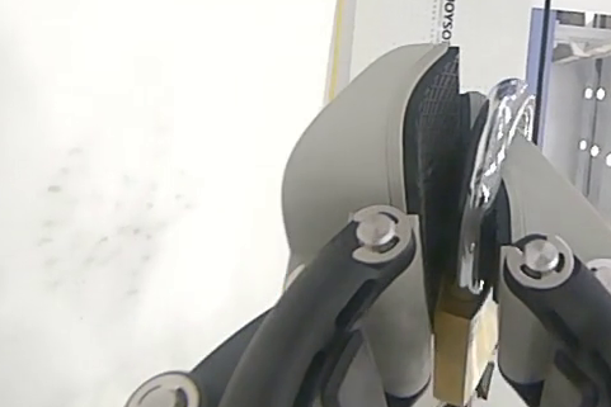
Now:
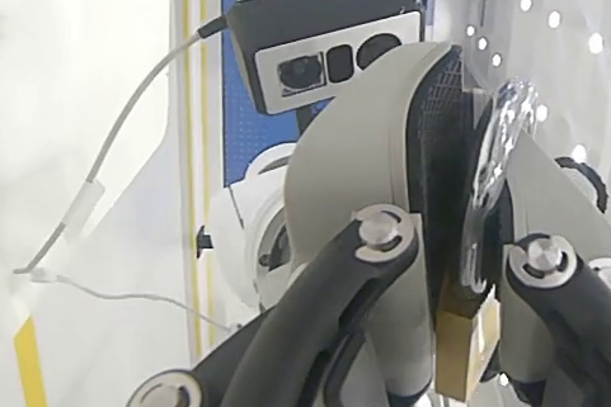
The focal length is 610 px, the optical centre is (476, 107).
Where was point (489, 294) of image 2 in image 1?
moved
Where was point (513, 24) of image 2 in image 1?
out of view
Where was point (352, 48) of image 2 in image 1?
hidden
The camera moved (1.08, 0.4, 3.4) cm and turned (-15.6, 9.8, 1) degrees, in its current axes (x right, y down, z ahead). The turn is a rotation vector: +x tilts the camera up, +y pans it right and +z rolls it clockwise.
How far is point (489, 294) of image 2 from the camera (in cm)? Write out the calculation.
In image 1: it moved, so can't triangulate
Depth: about 12.3 cm
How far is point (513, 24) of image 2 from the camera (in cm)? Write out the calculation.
In image 1: out of view, so can't triangulate
Depth: about 784.9 cm
